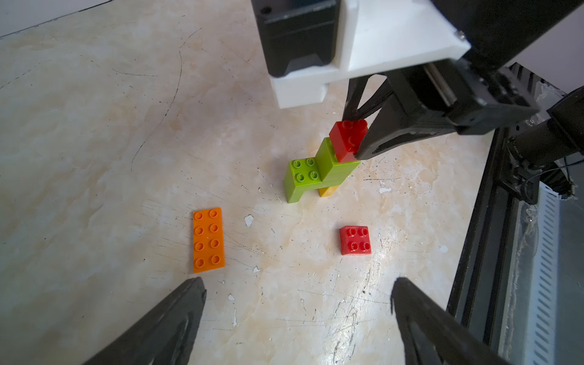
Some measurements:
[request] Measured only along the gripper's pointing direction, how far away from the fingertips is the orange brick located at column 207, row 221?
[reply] Ignoring sideways offset, the orange brick located at column 207, row 221 is ahead of the fingertips along the gripper's pointing direction by 0.128 metres.
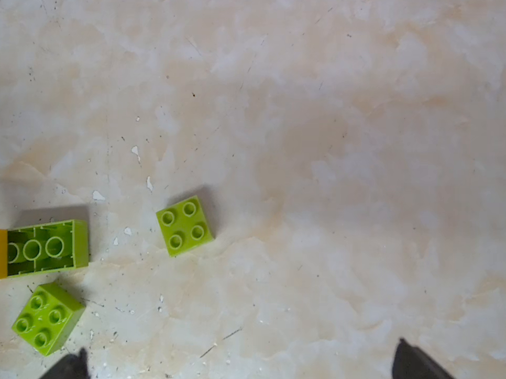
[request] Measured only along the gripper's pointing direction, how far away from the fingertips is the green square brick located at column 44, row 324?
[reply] Ignoring sideways offset, the green square brick located at column 44, row 324 is ahead of the fingertips along the gripper's pointing direction by 0.108 metres.
